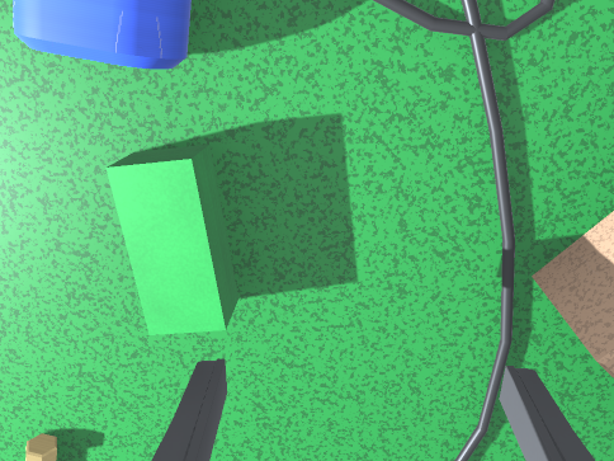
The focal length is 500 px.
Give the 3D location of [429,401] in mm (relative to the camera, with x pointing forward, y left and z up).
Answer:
(164, -40, -55)

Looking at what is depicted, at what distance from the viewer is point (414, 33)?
124 mm

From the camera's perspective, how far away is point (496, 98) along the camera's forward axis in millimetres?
128

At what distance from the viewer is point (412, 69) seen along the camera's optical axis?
0.417ft

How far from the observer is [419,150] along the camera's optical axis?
0.135 meters

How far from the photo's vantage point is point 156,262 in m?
0.133

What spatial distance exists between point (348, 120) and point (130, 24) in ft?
0.189

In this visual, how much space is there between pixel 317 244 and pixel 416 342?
0.145ft

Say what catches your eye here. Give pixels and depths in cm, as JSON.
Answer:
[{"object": "block", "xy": [175, 238], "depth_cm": 13.0}]

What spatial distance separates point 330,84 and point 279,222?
1.63 inches

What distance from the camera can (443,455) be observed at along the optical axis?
0.171m

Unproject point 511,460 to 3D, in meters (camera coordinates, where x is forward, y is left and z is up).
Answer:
(0.170, -0.068, -0.077)

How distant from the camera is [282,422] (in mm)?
171

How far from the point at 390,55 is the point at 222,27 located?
4.3 cm

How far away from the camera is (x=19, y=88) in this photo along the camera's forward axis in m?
0.137
